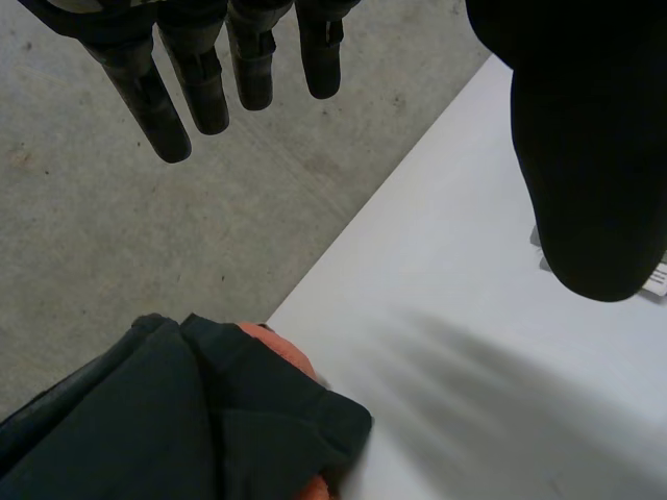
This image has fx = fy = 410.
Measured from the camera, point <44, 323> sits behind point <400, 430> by 27.8 cm.
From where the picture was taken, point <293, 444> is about 25.0 cm away.
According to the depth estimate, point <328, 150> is 67.7 cm from the camera.
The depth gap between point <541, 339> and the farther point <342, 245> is 39.1 cm.
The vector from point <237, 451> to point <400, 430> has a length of 11.4 cm.
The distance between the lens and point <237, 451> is 24.4 cm.
